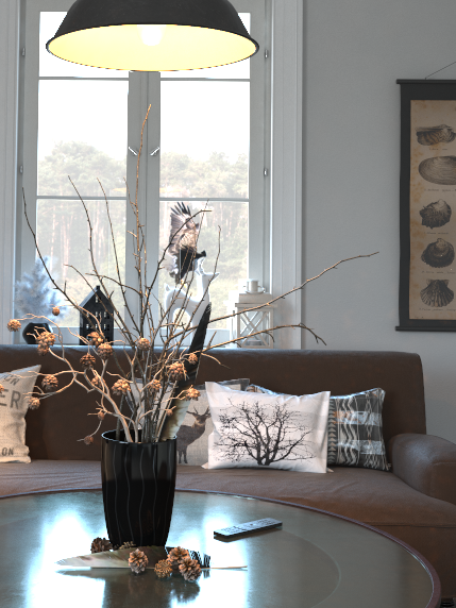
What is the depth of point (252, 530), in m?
2.387
